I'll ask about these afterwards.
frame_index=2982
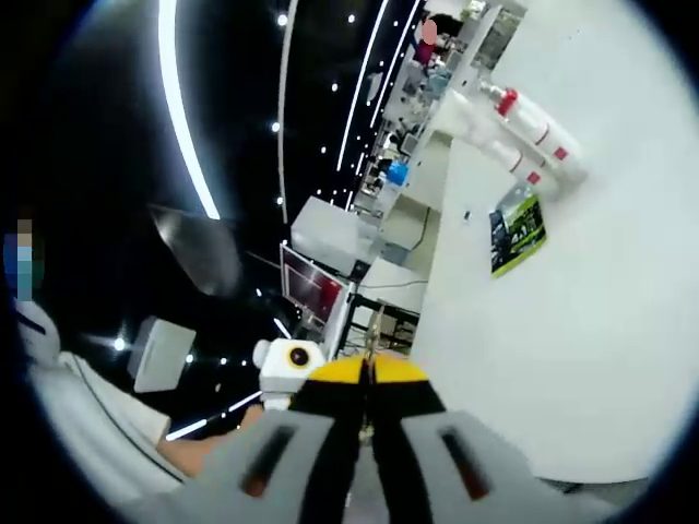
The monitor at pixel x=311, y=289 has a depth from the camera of 75cm.
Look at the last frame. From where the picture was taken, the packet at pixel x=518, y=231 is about 28cm away.
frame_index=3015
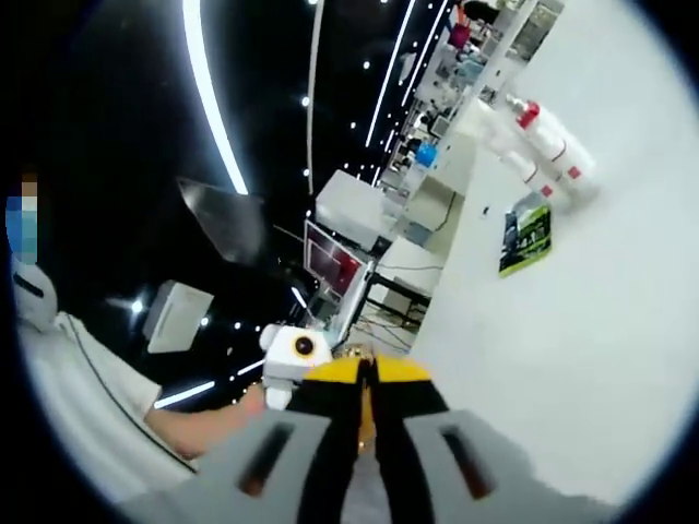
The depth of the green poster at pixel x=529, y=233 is 29cm.
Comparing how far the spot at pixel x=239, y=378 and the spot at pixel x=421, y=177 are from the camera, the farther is the spot at pixel x=239, y=378.
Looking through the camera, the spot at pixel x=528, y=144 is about 20cm away.
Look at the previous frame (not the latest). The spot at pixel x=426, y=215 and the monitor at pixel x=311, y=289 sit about 380cm from each other.
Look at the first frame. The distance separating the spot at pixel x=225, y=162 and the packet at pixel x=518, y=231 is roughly 304cm.
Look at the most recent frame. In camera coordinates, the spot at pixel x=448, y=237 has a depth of 334cm.
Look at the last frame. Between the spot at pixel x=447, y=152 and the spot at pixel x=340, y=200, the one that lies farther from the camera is the spot at pixel x=340, y=200.
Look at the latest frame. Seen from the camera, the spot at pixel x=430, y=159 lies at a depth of 299cm.
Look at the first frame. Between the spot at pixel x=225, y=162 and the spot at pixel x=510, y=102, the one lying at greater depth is the spot at pixel x=225, y=162.
